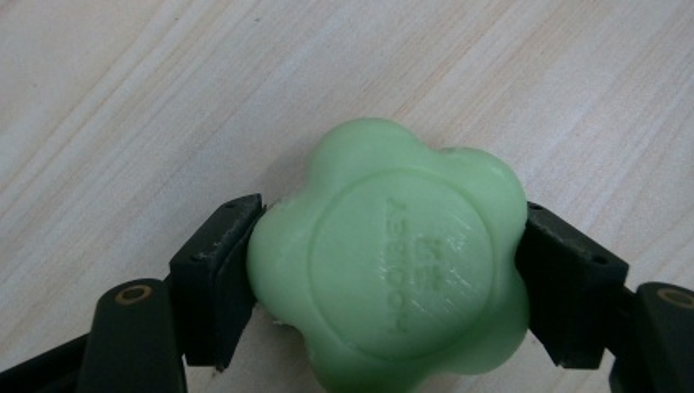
distance from camera to pixel (328, 377)? [metres] Answer: 0.072 m
What's the depth of pixel (277, 372) in this frame? [metres] Answer: 0.105 m
Where along the depth axis is pixel (454, 333), counting from the camera? [metres] Answer: 0.070 m
In this picture, how far from the camera is pixel (133, 271)? [metres] Answer: 0.105 m
Quick one: depth of pixel (329, 45)? [metres] Answer: 0.112 m
